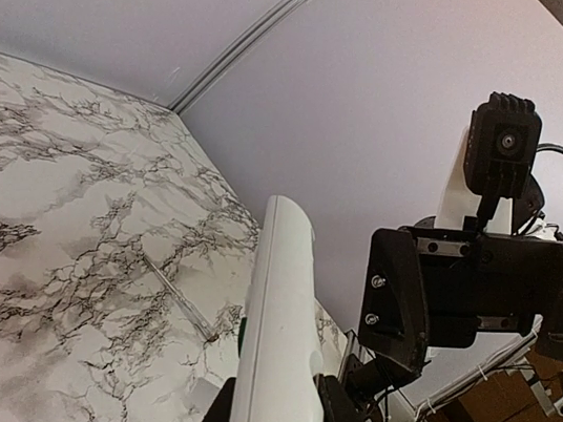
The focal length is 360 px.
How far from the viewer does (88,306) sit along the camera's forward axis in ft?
0.936

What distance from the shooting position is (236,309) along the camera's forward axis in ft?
1.615

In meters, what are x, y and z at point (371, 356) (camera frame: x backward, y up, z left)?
(-0.797, -0.354, -0.219)

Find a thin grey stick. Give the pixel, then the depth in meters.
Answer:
[172, 290], 0.402 meters

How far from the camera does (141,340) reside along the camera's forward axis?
311 millimetres

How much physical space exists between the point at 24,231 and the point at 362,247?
67.6 cm

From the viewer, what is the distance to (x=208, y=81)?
87.0 centimetres

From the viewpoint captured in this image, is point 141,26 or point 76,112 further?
point 141,26

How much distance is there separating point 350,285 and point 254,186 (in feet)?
1.075

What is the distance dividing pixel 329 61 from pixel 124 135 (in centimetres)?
51.2

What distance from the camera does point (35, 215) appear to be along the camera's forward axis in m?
0.292

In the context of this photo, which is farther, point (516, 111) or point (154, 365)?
point (154, 365)

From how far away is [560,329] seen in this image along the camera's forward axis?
0.479 feet

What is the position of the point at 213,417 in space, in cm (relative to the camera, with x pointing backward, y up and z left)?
(-7.0, -4.7, 1.5)

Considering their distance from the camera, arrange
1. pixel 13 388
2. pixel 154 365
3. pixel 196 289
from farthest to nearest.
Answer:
1. pixel 196 289
2. pixel 154 365
3. pixel 13 388

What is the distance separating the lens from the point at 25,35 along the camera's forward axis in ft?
1.354

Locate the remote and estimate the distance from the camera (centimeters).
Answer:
[277,326], 8.1 centimeters

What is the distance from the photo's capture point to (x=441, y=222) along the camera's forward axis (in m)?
0.199

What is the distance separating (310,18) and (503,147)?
2.622 ft
